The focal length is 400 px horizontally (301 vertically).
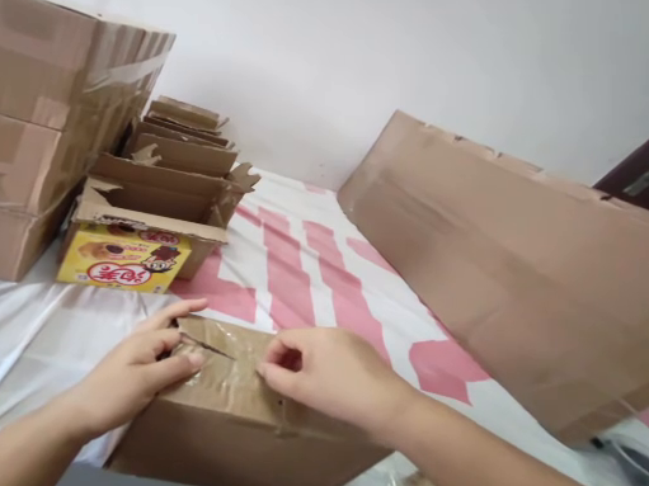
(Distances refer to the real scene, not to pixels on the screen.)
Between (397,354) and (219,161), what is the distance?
1.810ft

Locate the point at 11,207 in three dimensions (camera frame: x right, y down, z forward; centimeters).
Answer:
(-35.1, -4.9, 38.1)

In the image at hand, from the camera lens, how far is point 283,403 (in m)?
0.36

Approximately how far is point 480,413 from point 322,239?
50.7 cm

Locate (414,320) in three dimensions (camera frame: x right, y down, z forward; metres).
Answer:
(0.162, 0.189, 0.880)

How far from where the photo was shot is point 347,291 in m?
0.86

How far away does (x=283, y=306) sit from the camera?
71.0cm

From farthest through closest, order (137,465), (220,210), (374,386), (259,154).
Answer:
(259,154)
(220,210)
(137,465)
(374,386)

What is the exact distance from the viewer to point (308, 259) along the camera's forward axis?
0.89 metres

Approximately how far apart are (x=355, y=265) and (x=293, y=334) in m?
0.64

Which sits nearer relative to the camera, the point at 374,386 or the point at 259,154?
the point at 374,386

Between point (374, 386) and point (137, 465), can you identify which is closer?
point (374, 386)

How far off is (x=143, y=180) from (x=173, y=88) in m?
0.79

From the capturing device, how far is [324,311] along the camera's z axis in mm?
757

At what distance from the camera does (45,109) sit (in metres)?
0.31

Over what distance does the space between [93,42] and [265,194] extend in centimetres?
87.1

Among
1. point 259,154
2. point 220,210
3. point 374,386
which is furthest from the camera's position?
point 259,154

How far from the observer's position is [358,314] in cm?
80.0

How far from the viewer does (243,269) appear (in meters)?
0.74

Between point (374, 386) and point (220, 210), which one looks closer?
point (374, 386)

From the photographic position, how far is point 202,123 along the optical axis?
1.00m

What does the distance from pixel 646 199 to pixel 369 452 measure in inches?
79.16

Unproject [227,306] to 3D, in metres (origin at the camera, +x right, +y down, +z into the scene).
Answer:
(-0.155, 0.127, 0.627)
